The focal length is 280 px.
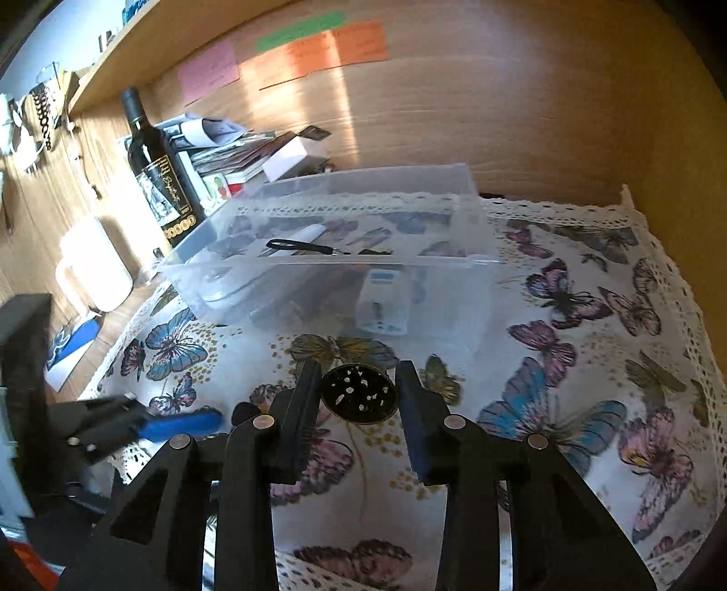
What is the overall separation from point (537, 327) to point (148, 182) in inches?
17.77

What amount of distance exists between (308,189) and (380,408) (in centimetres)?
25.4

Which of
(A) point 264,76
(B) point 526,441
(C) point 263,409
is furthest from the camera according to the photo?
(A) point 264,76

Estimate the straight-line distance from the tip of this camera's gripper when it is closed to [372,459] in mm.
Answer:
49

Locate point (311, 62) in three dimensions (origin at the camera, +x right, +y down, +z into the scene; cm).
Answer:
(-6.5, -33.3, 28.1)

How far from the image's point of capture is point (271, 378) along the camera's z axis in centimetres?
18.5

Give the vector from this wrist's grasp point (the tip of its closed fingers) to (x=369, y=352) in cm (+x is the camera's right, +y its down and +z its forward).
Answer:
(0.7, -0.3, 5.5)

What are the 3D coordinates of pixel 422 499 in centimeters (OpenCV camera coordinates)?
(3.2, 9.8, 11.2)

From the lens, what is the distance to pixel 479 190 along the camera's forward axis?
35.1 cm

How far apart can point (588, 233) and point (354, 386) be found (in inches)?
12.10

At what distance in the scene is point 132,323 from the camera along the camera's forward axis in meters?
0.262

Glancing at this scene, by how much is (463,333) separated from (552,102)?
33.0cm

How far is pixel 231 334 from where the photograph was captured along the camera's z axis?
0.219m

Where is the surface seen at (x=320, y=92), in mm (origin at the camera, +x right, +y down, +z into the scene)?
(-52, -296, 315)

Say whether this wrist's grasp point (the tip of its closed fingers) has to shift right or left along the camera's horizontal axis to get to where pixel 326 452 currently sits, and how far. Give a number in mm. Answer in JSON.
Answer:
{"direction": "left", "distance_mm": 19}

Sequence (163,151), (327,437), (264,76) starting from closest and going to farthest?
1. (327,437)
2. (163,151)
3. (264,76)

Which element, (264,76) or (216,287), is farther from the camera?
(264,76)

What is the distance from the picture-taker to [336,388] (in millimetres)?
110

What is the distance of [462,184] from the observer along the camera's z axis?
0.769 feet

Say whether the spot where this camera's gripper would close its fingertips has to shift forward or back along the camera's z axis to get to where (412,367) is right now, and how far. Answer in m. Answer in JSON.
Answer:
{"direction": "back", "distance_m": 0.018}

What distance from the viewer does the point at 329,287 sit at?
0.166 metres

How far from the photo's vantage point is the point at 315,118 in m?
0.347

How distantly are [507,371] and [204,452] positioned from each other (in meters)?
0.164

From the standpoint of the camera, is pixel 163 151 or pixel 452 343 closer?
pixel 452 343

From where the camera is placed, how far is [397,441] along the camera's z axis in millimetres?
139

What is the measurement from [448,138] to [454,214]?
0.118 meters

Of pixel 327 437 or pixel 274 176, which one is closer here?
pixel 327 437
